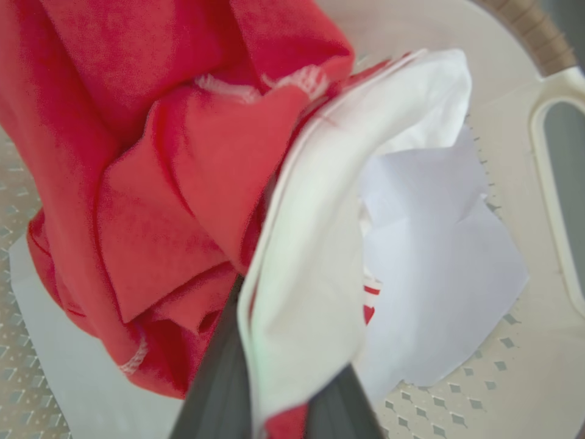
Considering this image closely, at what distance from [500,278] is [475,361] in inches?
1.94

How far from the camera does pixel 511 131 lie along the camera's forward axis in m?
0.14

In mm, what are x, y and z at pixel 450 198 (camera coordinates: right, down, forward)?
(92, -12, 182)

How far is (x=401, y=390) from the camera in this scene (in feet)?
0.60

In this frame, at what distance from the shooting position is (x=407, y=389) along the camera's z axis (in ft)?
0.60

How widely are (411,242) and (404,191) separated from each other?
35mm

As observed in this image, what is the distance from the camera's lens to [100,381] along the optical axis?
0.17m

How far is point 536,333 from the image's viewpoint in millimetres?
149

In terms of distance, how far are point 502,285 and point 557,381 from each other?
0.162ft

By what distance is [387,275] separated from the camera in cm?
21.4

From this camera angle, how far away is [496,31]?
12.9 centimetres

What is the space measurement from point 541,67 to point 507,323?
0.404 ft

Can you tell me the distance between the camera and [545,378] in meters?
0.14

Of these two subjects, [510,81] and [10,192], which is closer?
[510,81]

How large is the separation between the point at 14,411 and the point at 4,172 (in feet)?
0.42

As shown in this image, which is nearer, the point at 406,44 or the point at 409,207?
the point at 406,44

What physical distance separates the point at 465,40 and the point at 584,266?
0.996 feet

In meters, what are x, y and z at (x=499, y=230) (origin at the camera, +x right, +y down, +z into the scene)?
(0.109, 0.006, 0.163)

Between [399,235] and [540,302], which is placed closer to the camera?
[540,302]

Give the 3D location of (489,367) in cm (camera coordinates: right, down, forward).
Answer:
(10.6, 8.0, 16.2)

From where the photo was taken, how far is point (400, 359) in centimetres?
20.4
